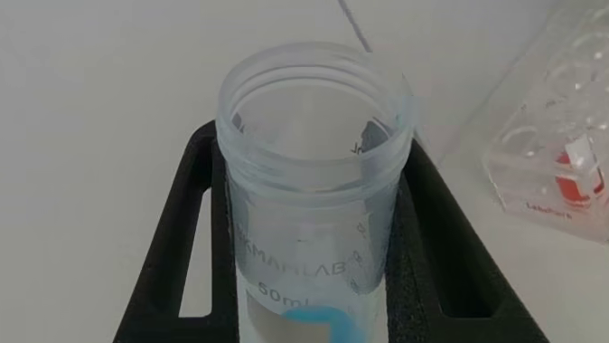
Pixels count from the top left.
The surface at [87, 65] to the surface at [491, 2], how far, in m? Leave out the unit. 0.404
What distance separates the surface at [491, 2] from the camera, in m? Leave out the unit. 0.579
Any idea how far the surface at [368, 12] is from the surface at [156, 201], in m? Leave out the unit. 0.227
